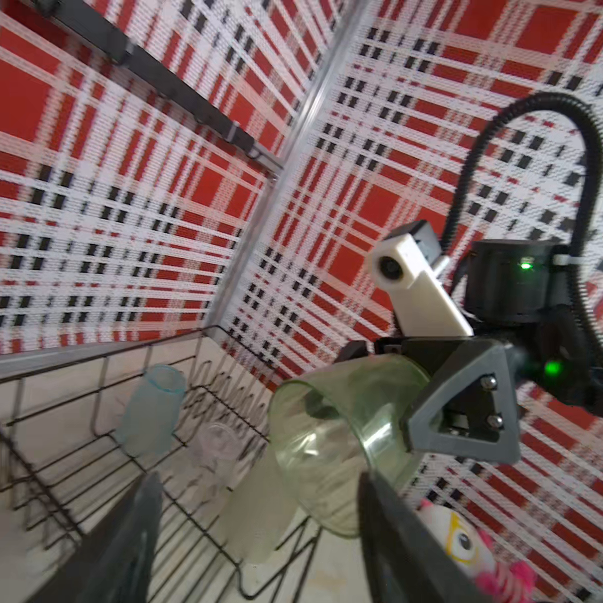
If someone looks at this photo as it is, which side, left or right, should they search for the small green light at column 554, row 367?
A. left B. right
B
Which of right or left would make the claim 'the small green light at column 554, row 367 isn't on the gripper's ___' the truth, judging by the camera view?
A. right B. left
B
